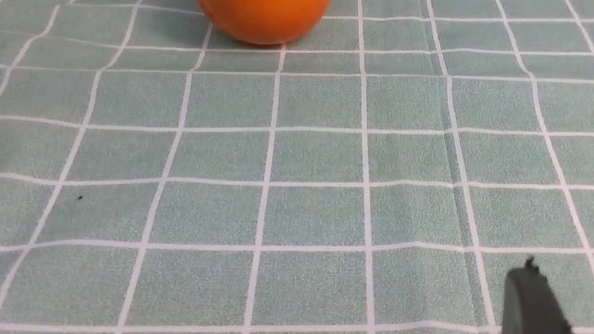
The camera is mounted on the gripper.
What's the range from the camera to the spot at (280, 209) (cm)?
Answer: 27.2 centimetres
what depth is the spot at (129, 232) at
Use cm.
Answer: 27.1 centimetres
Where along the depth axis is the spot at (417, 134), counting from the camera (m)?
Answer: 0.301 metres
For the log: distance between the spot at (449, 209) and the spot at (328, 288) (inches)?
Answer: 2.5 inches
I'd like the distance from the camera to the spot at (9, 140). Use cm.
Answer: 32.5 centimetres
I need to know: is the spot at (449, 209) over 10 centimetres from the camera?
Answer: yep
